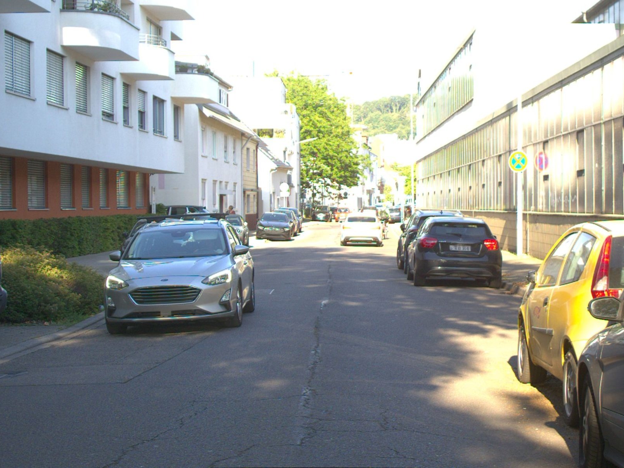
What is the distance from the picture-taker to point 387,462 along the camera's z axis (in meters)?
8.37

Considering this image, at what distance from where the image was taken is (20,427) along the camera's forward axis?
10.0 metres

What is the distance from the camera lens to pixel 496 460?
27.7 feet

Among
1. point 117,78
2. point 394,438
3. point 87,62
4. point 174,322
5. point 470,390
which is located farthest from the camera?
point 117,78

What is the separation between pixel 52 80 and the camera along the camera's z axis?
3673 centimetres

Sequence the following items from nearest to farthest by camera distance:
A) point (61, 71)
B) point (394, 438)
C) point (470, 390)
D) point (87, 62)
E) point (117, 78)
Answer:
point (394, 438) < point (470, 390) < point (61, 71) < point (87, 62) < point (117, 78)

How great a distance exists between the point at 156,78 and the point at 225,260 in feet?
104

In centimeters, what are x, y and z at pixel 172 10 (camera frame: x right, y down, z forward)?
(-547, -868, 5215)

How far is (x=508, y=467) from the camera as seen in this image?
8218 mm

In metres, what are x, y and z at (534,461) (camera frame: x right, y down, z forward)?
(1.40, 1.42, 8.39)

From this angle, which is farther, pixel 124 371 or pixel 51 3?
pixel 51 3

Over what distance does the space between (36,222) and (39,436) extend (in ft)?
93.3

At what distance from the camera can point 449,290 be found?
1026 inches

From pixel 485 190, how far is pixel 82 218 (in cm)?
1845

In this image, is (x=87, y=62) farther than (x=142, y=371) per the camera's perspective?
Yes

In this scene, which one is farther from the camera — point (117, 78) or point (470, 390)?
point (117, 78)

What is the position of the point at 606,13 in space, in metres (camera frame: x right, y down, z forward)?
(12.58, -9.36, 57.17)

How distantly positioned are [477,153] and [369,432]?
48760mm

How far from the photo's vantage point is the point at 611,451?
7540 mm

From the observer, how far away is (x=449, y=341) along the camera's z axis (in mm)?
16029

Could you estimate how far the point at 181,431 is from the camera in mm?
9533

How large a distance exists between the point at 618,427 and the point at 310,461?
2.01 m

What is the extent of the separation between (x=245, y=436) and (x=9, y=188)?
98.3ft
